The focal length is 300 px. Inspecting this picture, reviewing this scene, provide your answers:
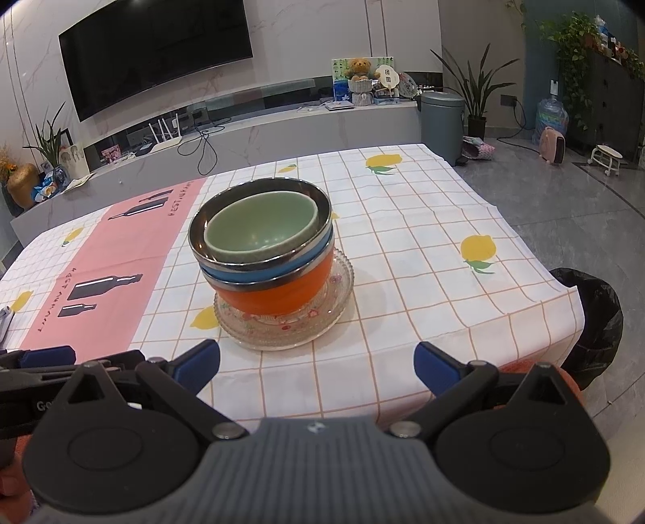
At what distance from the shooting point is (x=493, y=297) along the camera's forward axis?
0.29 meters

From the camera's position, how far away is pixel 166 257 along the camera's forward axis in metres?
0.44

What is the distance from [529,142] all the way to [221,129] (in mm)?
2207

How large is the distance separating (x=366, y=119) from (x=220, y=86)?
87.7cm

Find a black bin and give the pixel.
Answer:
[592,323]

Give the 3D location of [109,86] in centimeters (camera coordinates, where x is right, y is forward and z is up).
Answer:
(-125.9, 122.9, 111.2)

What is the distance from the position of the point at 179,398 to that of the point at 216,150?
1.68 metres

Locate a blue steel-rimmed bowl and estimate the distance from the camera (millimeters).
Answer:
(241,276), 220 millimeters

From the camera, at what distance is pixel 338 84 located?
5.066 feet

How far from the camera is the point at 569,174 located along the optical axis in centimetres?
135.2

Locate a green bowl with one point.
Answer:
(262, 230)

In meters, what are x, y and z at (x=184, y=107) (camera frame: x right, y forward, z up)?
(-0.817, 1.520, 1.001)

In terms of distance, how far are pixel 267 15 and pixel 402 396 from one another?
1862 mm

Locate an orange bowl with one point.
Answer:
(281, 294)

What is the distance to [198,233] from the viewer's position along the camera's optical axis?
9.75 inches

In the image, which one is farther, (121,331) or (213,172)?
(213,172)

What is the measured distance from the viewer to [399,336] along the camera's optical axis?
27.8cm

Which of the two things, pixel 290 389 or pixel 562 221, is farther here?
pixel 562 221

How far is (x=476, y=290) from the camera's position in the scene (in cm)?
30.6

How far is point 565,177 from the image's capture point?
1.33 meters

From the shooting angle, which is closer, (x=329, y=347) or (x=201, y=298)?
(x=329, y=347)
